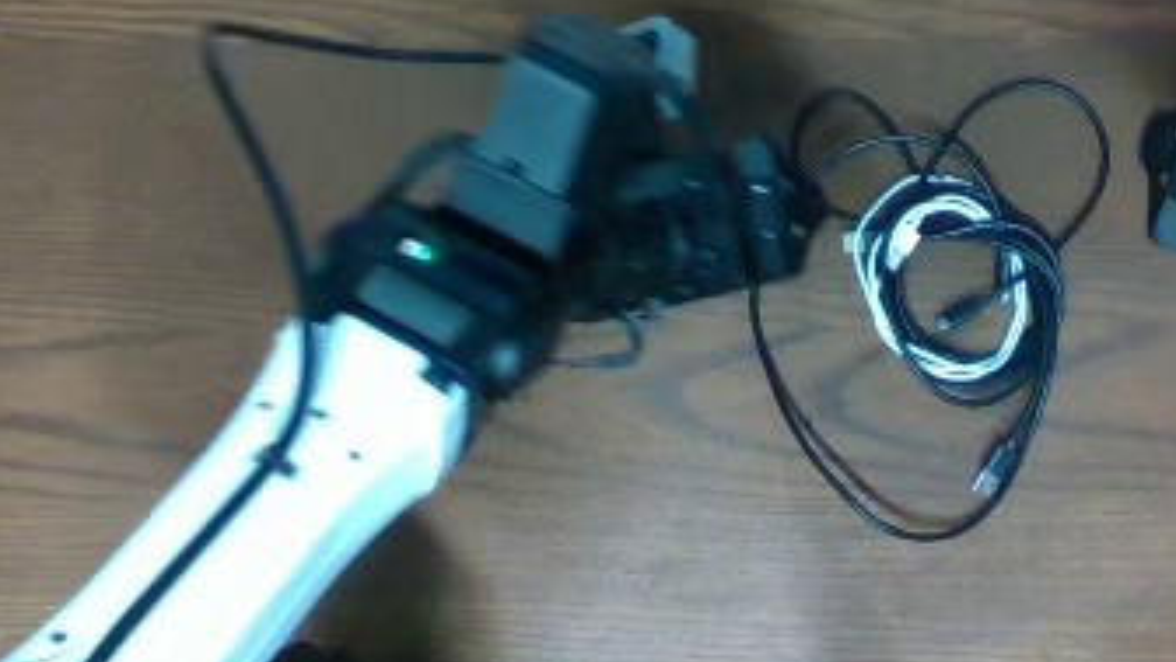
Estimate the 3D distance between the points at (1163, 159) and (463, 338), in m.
0.335
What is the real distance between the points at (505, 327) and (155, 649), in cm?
16.0
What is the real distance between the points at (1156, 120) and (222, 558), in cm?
44.6
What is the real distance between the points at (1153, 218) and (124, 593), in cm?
42.1
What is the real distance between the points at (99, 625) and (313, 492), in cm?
7.1
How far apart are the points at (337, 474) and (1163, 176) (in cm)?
38.1
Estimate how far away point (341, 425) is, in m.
0.511
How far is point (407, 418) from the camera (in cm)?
52.1
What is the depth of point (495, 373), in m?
0.578
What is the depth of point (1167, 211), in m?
0.663
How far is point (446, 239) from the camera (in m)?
0.572
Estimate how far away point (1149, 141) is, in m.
0.722
